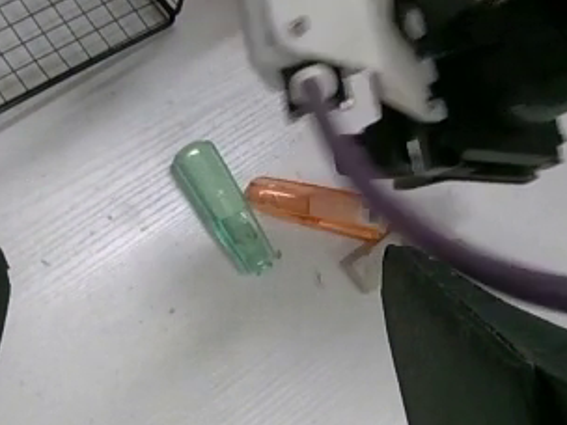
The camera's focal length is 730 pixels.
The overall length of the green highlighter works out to 8.3 centimeters.
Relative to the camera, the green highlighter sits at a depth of 42.1 centimeters.
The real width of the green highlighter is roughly 2.7 centimeters.
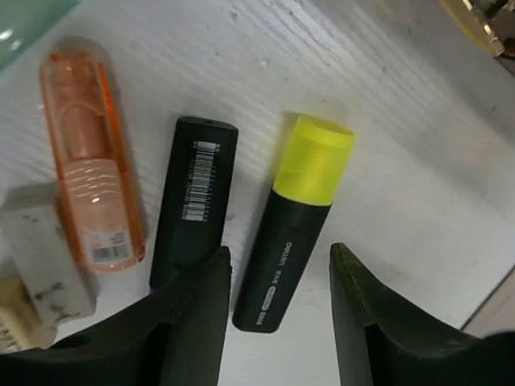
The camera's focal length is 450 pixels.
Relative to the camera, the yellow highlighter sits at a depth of 17.6 centimeters.
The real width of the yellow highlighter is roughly 2.5 centimeters.
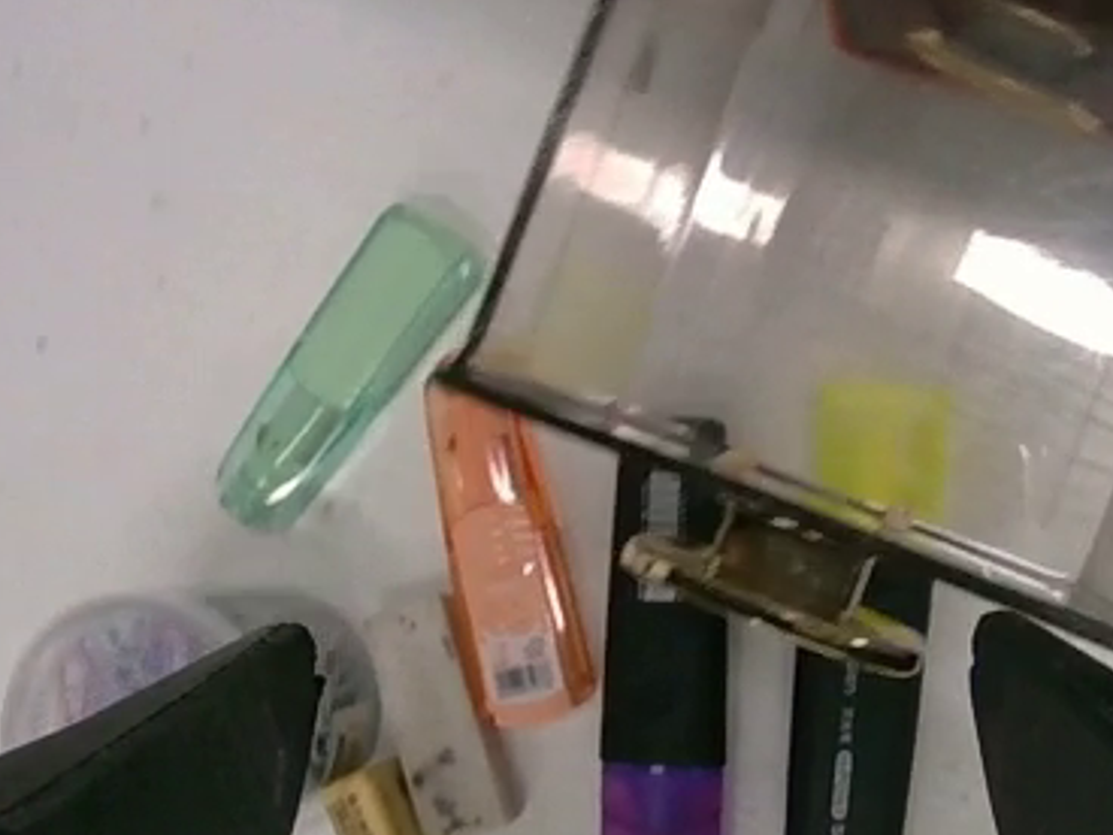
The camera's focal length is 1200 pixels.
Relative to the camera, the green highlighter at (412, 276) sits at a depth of 27.0 centimeters.
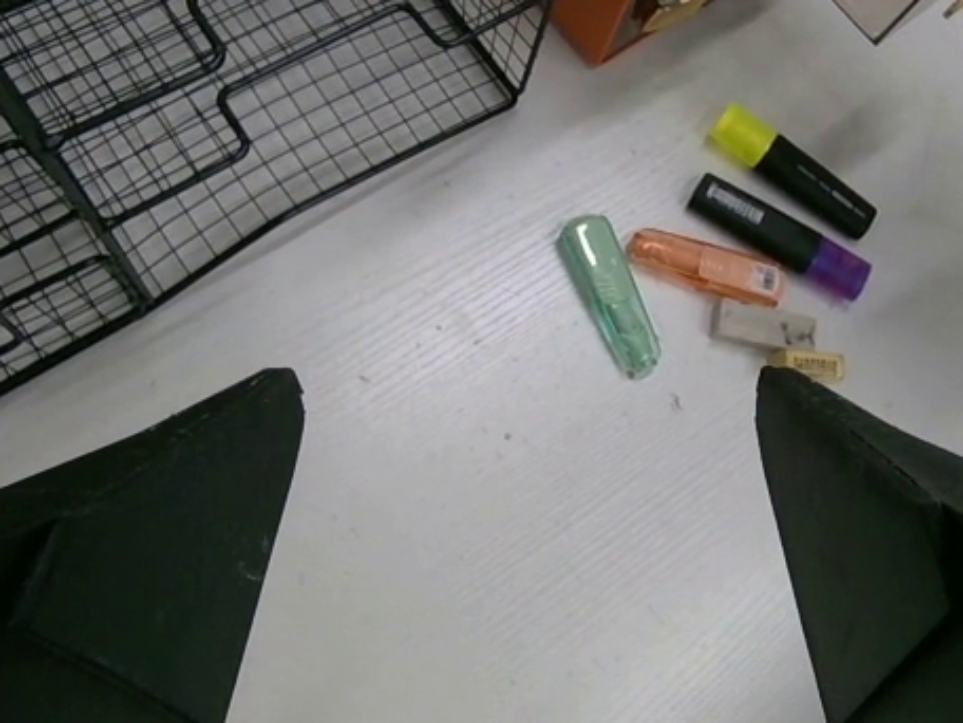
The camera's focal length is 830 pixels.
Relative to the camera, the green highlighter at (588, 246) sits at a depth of 42.3 centimeters.
